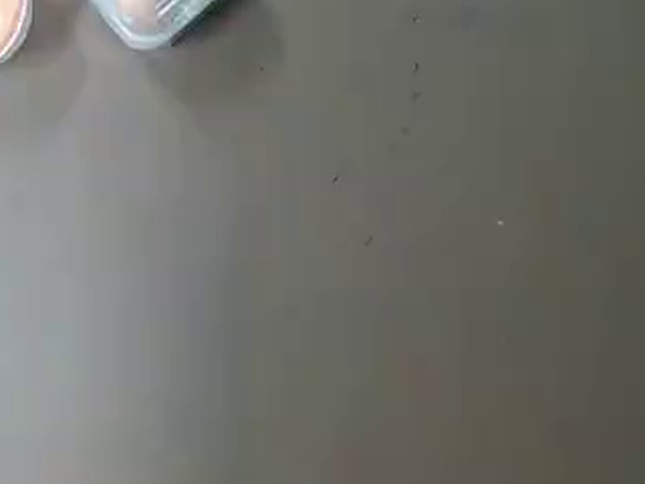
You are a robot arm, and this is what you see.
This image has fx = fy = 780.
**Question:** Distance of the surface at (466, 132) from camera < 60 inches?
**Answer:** yes

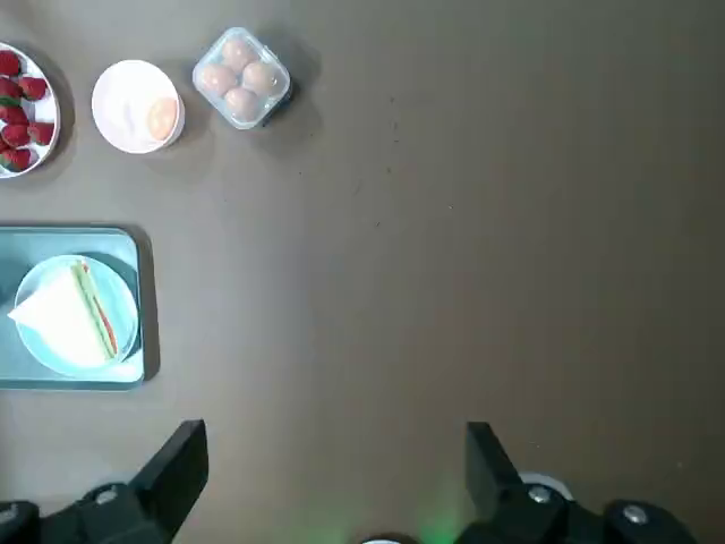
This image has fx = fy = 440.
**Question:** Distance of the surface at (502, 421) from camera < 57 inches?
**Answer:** yes

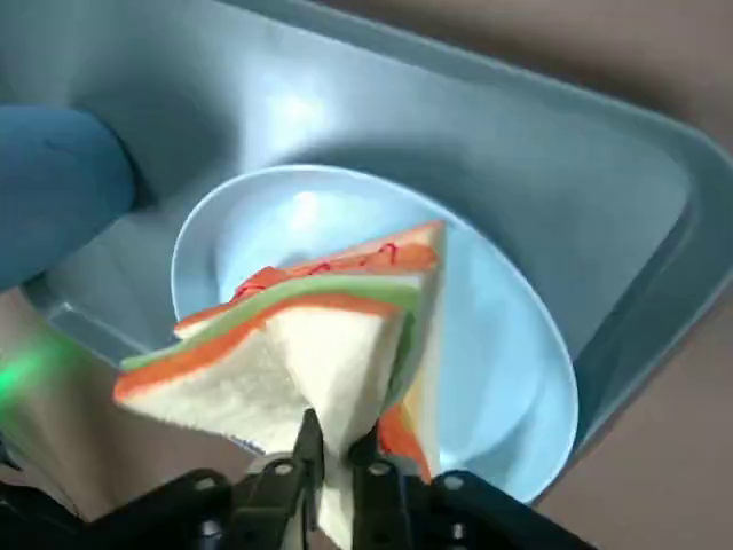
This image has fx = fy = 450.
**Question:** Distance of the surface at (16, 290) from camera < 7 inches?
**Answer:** no

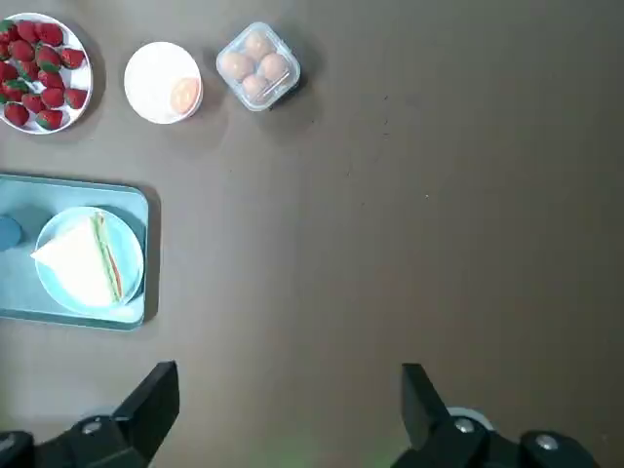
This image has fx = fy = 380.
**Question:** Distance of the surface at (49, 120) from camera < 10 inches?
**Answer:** no

